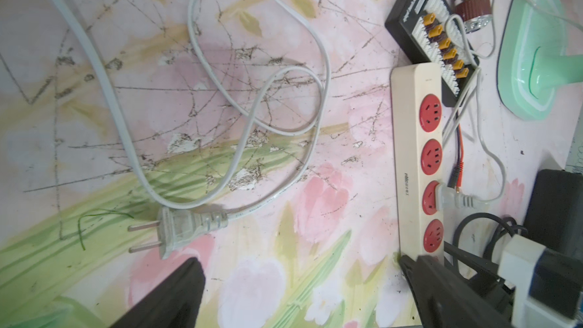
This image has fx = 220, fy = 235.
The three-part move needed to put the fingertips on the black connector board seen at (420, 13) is 4.5 inches right, 3.8 inches up and 7.8 inches forward.
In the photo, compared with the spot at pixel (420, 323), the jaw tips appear higher.
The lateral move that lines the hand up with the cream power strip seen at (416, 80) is 4.2 inches right.
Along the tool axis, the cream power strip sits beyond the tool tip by 6.4 inches.
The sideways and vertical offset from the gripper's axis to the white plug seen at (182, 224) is 3.3 inches left and 0.9 inches down.
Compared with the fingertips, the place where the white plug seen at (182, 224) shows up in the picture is higher.
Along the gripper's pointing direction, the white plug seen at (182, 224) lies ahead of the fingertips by 1.8 inches.
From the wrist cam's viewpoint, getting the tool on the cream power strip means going up.
